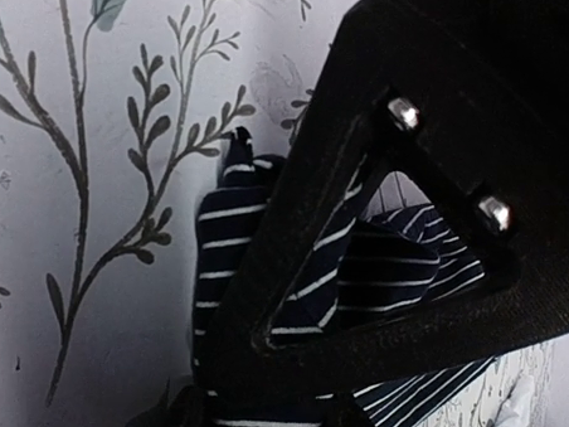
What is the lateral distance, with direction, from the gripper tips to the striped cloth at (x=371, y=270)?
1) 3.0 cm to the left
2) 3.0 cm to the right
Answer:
2)
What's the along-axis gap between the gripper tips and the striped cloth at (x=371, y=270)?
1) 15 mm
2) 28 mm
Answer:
2)
